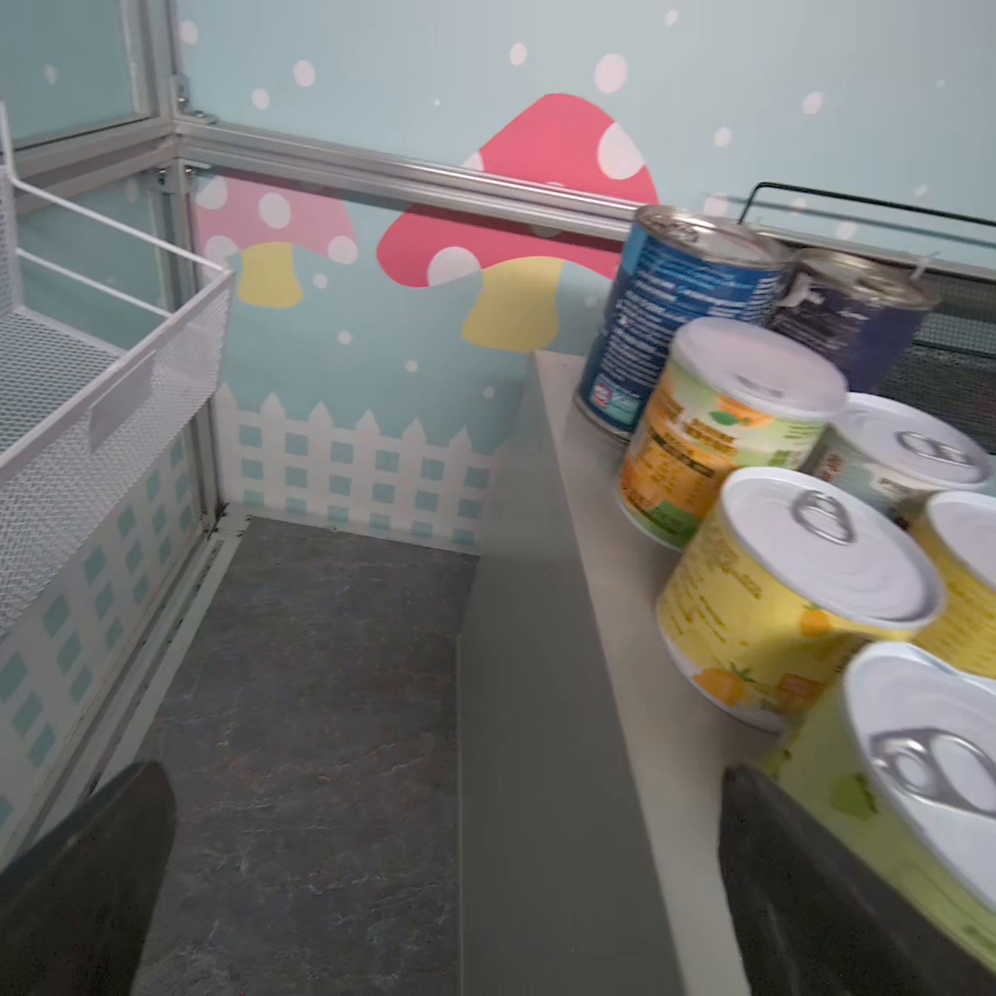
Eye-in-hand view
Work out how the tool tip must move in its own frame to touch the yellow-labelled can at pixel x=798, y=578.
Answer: 118 millimetres right, then 21 millimetres down, then 86 millimetres forward
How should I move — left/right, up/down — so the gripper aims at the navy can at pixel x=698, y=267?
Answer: 134 millimetres right, then 51 millimetres up
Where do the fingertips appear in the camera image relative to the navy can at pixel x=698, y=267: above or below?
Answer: below
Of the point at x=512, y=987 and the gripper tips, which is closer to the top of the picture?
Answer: the gripper tips
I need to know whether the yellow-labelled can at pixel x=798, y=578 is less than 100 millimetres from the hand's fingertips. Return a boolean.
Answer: false
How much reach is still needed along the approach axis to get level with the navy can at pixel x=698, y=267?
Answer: 235 millimetres
